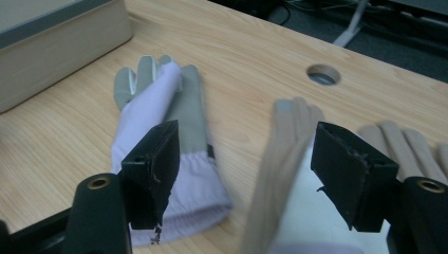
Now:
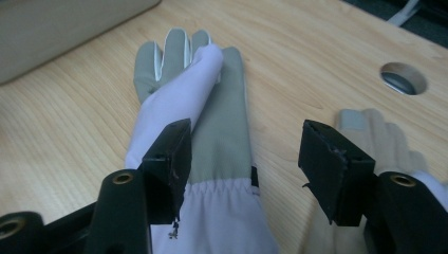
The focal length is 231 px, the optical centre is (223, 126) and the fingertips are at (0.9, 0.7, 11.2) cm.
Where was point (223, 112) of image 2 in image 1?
[184, 111]
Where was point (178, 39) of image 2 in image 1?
[146, 63]
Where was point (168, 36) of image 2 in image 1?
[139, 62]
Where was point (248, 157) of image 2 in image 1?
[205, 138]
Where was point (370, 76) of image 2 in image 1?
[299, 76]
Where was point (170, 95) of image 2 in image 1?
[142, 102]
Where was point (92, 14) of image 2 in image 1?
[76, 51]
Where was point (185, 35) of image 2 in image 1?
[153, 60]
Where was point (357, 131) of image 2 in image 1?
[287, 114]
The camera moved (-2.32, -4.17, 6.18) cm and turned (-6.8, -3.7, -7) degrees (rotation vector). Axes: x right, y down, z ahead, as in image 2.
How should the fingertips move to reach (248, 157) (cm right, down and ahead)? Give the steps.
Match in image 1: (205, 138)
Lens distortion: small
Corrected for the turn = (205, 138) rotated by (6.8, 3.7, 7) degrees = (220, 109)
Parallax in y = 109 − 157 = -48 px
Pixels from centre = 109 − 126 = -17 px
Depth = (focal length × move down − pixels from centre × move ahead) / parallax = (231 × (-4.17) − (-17) × 6.18) / (-48) = (-963.27 − (-105.06)) / (-48) = -858.21 / (-48) = 17.9 cm
Right of the camera = (x − centre x) × depth / focal length = (248 − 223) × 17.9 / 231 = 1.9 cm
Down from the camera = (y − centre y) × depth / focal length = (157 − 126) × 17.9 / 231 = 2.4 cm
From the fingertips = (right, down, depth) − fingertips = (1.9, 2.4, 17.9) − (0.9, 0.7, 11.2) = (1.0, 1.7, 6.7) cm
If I closed now, would that point be between the fingertips? no
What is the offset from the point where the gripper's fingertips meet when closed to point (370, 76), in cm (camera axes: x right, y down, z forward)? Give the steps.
Match in image 1: (299, 76)
Lens distortion: small
Corrected for the turn = (299, 76) rotated by (6.8, 3.7, 7) degrees = (326, 56)
Parallax in x = 326 − 370 = -44 px
Pixels from centre = 326 − 223 = 103 px
Depth = (focal length × move right − pixels from centre × move ahead) / parallax = (231 × (-2.32) − 103 × 6.18) / (-44) = (-535.92 − 636.54) / (-44) = -1172.46 / (-44) = 26.6 cm
Right of the camera ≈ 17.1 cm
Down from the camera ≈ -5.8 cm
From the fingertips = (right, down, depth) − fingertips = (17.1, -5.8, 26.6) − (0.9, 0.7, 11.2) = (16.2, -6.5, 15.4) cm
If I closed now, would that point be between the fingertips? no
